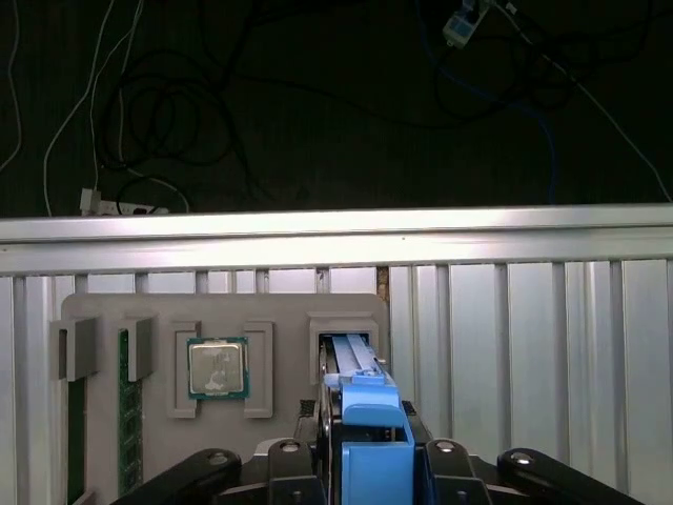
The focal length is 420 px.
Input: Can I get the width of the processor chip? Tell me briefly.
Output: Approximately 35 millimetres.
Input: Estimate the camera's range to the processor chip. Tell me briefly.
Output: Roughly 253 millimetres.
